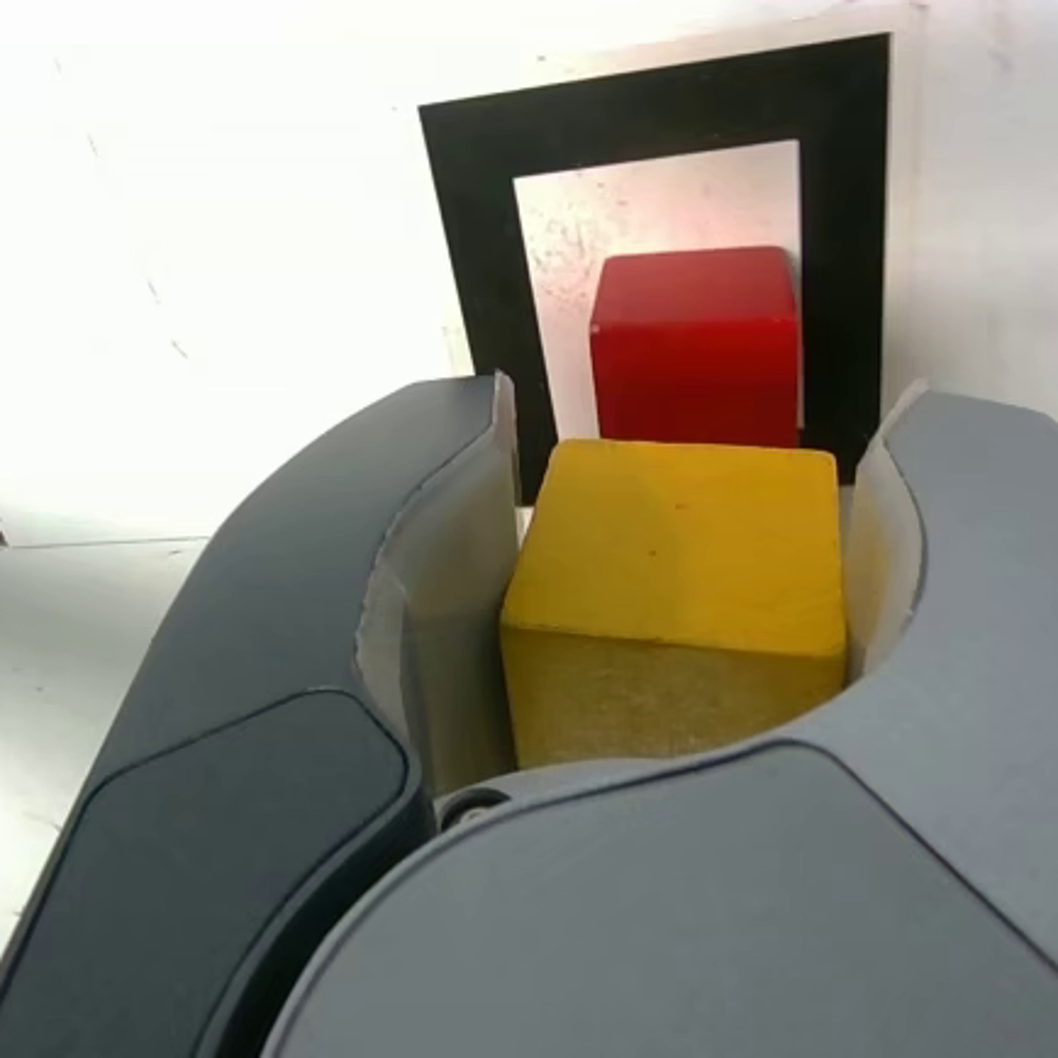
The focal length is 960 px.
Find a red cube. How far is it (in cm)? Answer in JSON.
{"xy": [695, 332], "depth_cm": 18.4}
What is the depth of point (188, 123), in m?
0.216
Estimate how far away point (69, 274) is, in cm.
24.2
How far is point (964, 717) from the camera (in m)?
0.064
